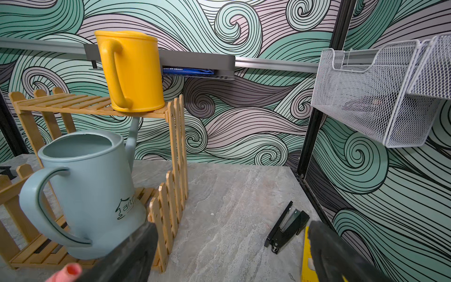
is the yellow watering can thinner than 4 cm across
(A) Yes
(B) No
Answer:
(B) No
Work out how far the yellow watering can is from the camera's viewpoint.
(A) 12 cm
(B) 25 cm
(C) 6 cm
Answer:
(B) 25 cm
